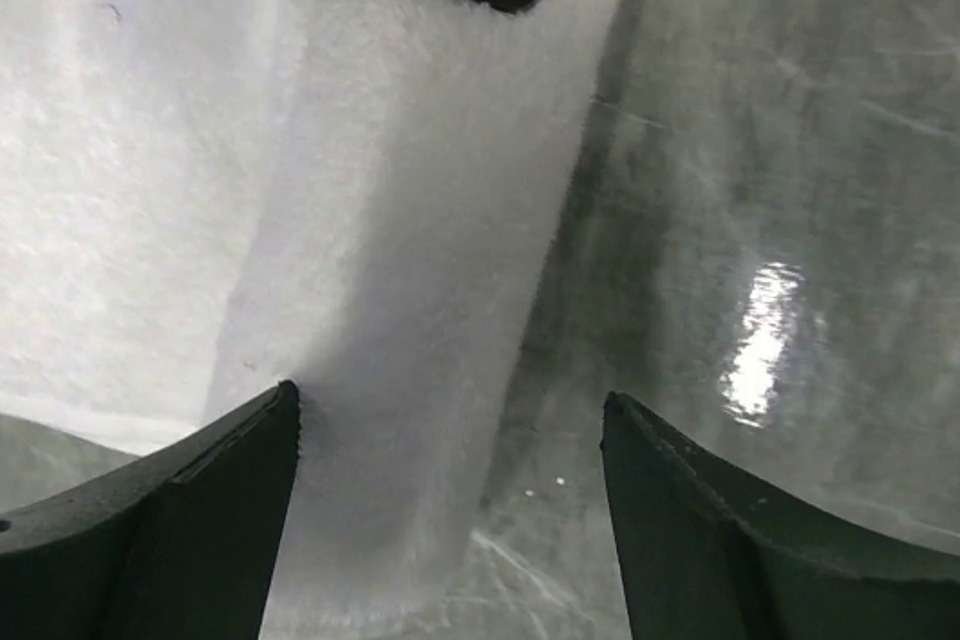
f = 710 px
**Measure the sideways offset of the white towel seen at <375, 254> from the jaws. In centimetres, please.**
left by 1.7 centimetres

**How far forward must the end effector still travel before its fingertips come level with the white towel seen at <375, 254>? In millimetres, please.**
roughly 29 millimetres

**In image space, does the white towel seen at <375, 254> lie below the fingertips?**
no

